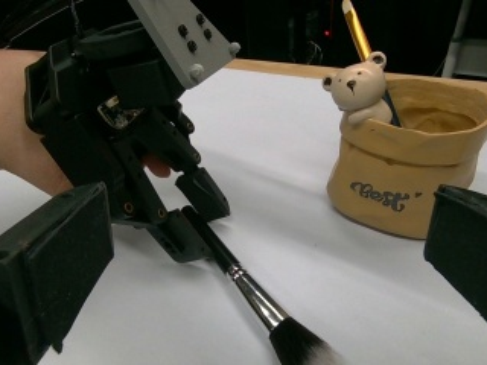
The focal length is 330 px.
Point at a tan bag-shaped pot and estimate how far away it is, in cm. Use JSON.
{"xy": [396, 161], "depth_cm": 17.5}
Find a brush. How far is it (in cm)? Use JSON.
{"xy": [302, 349], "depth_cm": 14.7}
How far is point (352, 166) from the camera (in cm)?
19.7
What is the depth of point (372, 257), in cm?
19.9
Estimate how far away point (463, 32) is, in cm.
136.7
